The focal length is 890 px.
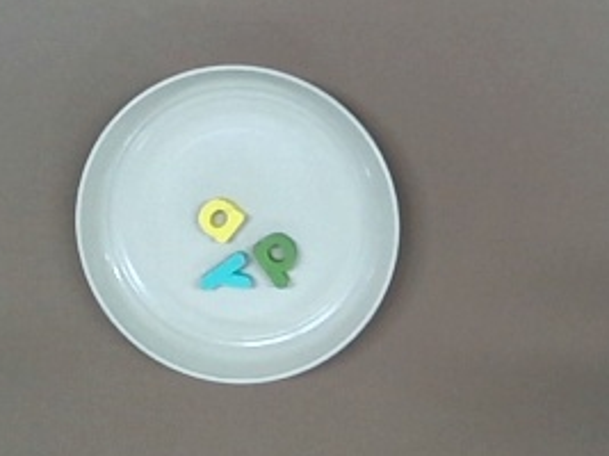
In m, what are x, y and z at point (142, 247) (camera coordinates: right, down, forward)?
(-0.102, 0.012, 0.565)

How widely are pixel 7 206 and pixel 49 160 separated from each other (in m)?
0.04

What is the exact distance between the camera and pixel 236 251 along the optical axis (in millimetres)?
562

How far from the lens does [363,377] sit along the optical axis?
57.8 cm

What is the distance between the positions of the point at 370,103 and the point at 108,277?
19.6cm

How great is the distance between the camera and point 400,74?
53.6cm

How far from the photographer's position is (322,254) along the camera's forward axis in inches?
21.91

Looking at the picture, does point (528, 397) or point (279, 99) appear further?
point (528, 397)

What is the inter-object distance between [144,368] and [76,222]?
111mm

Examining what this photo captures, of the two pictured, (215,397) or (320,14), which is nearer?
(320,14)

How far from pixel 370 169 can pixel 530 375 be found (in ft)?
0.56

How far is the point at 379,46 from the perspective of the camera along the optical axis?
0.53 meters

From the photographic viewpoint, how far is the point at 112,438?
60.2 cm

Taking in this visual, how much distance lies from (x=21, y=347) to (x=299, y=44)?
0.890ft

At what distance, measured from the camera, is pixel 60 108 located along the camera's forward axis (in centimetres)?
55.8

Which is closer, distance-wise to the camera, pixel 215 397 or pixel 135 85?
pixel 135 85

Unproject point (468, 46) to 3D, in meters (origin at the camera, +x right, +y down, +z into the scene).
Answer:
(0.100, -0.110, 0.529)

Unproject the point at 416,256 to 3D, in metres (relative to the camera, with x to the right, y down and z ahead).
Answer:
(0.071, 0.018, 0.558)

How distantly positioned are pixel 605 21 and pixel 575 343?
0.20 metres

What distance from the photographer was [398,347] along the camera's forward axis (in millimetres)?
572

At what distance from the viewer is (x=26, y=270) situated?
582mm
